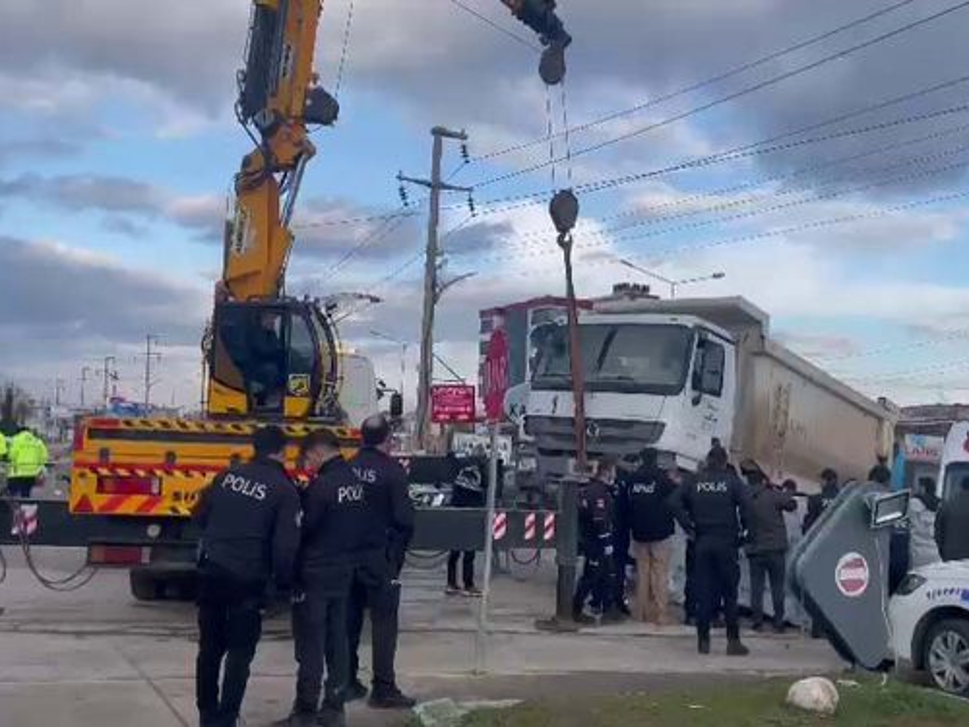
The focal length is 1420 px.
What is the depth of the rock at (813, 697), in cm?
861.7
